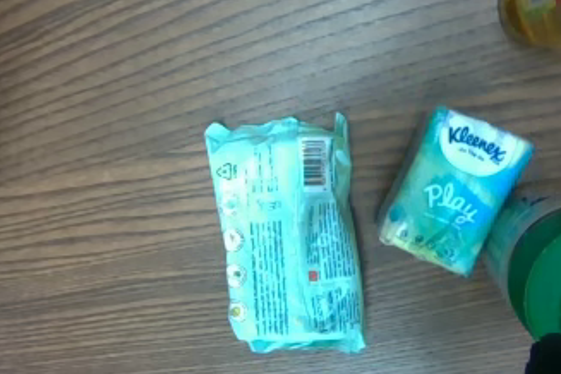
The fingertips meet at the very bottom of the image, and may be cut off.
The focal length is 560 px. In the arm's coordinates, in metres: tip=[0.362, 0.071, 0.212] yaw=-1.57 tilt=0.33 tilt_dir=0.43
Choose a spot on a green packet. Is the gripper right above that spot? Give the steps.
Green packet: at (280, 160)
Going straight down, the gripper lands at: (318, 175)
Error right in the image ~ -0.020 m
Error up in the image ~ 0.007 m
Image right, in the arm's axes = (cos(yaw), sin(yaw)) = (cos(-1.57), sin(-1.57)) = (0.001, -1.000)
Image up, in the arm's axes = (-sin(yaw), cos(yaw)) = (1.000, 0.001)
Move = error right * image right + error up * image up = -0.020 * (0.001, -1.000) + 0.007 * (1.000, 0.001) = (0.007, 0.020) m
Goal = tip + move = (0.362, 0.071) + (0.007, 0.020) = (0.369, 0.091) m
Distance to move = sqrt(0.007**2 + 0.020**2) = 0.021 m
Lined up (within 0.02 m)? 0.021 >= 0.02, so no
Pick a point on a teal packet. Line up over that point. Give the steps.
Teal packet: at (467, 158)
Going straight down, the gripper lands at: (318, 175)
Error right in the image ~ 0.073 m
Error up in the image ~ 0.012 m
Image right, in the arm's axes = (cos(yaw), sin(yaw)) = (cos(-1.57), sin(-1.57)) = (0.001, -1.000)
Image up, in the arm's axes = (-sin(yaw), cos(yaw)) = (1.000, 0.001)
Move = error right * image right + error up * image up = 0.073 * (0.001, -1.000) + 0.012 * (1.000, 0.001) = (0.012, -0.073) m
Goal = tip + move = (0.362, 0.071) + (0.012, -0.073) = (0.374, -0.002) m
Distance to move = sqrt(0.012**2 + (-0.073)**2) = 0.074 m
Lined up already (within 0.02 m)? 0.074 >= 0.02, so no
